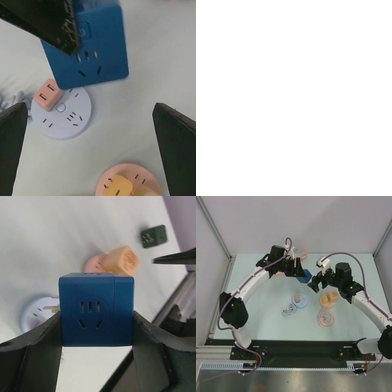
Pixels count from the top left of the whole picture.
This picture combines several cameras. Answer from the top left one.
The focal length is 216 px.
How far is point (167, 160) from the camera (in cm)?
13.2
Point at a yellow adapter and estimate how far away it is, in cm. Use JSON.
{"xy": [115, 193], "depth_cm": 30.5}
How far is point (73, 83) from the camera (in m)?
0.197
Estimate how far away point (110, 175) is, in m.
0.356
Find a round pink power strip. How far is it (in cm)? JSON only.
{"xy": [137, 174], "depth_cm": 35.8}
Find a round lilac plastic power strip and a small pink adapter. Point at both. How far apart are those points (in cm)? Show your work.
Round lilac plastic power strip: pixel (61, 114), depth ~ 40.8 cm
Small pink adapter: pixel (47, 94), depth ~ 38.1 cm
Difference in the image plane ~ 4.2 cm
Depth difference = 40.8 - 38.1 = 2.7 cm
Straight-line distance = sqrt(difference in the image plane**2 + depth difference**2) = sqrt(4.2**2 + 2.7**2) = 5.0 cm
